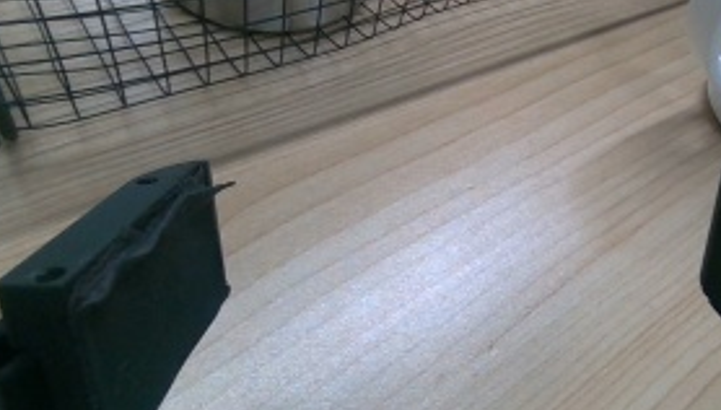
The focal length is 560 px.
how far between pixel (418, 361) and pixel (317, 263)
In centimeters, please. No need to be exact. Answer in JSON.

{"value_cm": 4}

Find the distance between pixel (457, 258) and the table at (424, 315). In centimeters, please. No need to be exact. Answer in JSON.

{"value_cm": 2}

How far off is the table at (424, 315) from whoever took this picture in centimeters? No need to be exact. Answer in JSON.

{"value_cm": 16}

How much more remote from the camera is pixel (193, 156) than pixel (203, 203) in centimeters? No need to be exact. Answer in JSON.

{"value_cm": 9}

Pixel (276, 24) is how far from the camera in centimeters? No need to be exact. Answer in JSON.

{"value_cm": 22}

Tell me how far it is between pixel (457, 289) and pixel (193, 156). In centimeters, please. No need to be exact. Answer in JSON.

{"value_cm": 9}

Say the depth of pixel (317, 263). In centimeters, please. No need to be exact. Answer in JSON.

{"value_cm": 17}

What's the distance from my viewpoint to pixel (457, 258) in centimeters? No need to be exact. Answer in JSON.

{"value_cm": 17}

